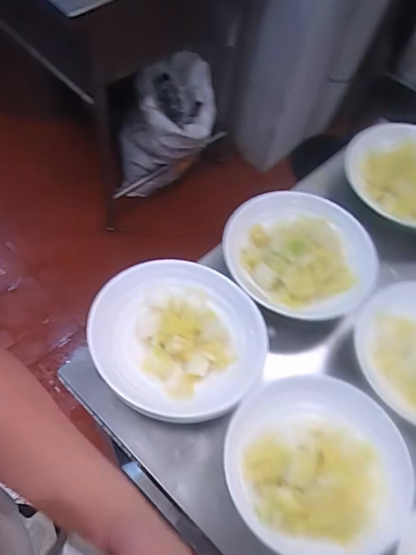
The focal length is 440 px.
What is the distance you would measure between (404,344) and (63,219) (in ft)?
4.501

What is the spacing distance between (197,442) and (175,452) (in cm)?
3.1

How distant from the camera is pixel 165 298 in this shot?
1.993 feet

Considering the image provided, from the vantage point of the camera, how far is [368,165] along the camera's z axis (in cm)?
77.8

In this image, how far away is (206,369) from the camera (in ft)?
1.839

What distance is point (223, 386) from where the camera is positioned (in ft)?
1.772

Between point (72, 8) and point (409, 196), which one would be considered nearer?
point (409, 196)

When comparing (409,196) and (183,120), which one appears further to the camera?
(183,120)

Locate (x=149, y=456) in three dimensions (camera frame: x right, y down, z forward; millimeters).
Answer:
(-76, 233, 544)

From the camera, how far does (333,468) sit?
50.4 centimetres

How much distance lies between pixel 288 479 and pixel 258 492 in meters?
0.040

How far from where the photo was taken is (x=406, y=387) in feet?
1.972

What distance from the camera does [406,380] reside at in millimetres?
604

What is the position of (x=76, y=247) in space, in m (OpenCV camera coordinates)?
(-0.495, -0.105, 1.675)

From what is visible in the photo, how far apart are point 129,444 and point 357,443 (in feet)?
0.940

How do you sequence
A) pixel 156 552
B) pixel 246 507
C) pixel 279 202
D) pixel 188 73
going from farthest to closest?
pixel 188 73
pixel 279 202
pixel 246 507
pixel 156 552

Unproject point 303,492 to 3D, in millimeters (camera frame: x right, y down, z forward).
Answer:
(113, 251, 490)

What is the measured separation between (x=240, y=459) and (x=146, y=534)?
217mm

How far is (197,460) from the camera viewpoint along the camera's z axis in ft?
1.780

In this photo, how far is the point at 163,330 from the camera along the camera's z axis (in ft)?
1.869

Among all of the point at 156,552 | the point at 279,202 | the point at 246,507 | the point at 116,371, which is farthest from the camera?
the point at 279,202

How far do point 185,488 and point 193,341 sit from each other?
189mm

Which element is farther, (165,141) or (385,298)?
(165,141)
